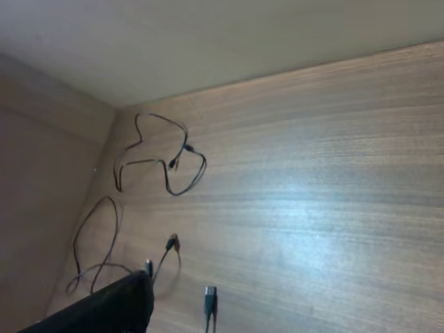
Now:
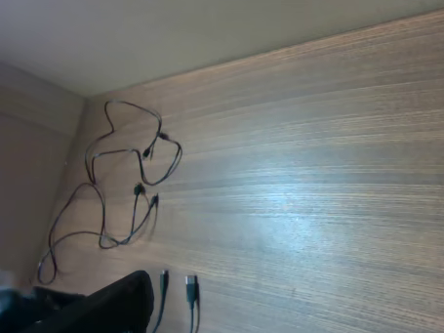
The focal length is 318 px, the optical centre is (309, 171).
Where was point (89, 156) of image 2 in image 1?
[117, 165]
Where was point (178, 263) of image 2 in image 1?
[197, 273]
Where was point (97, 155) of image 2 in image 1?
[124, 164]
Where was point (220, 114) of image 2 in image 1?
[245, 129]
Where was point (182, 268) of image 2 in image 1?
[201, 278]
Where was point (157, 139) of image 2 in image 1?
[183, 150]
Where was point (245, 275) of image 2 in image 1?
[263, 290]
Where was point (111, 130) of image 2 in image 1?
[139, 140]
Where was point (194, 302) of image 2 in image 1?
[211, 313]
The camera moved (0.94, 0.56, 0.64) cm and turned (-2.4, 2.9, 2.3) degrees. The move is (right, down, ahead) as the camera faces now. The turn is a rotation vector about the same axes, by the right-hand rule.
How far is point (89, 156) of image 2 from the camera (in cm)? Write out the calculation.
Match in image 1: (117, 165)
Lens distortion: small
With the camera's turn undone = (117, 165) rotated by (2.4, -2.9, -2.3) degrees = (94, 160)
Parallax in x = 94 - 89 = 5 px, too small to triangulate
Estimated depth ~ 75.5 cm
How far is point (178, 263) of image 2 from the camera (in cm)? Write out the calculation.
Match in image 1: (197, 273)
Lens distortion: small
With the camera's turn undone = (197, 273) rotated by (2.4, -2.9, -2.3) degrees = (184, 265)
Parallax in x = 184 - 178 = 6 px, too small to triangulate
Estimated depth ~ 52.2 cm
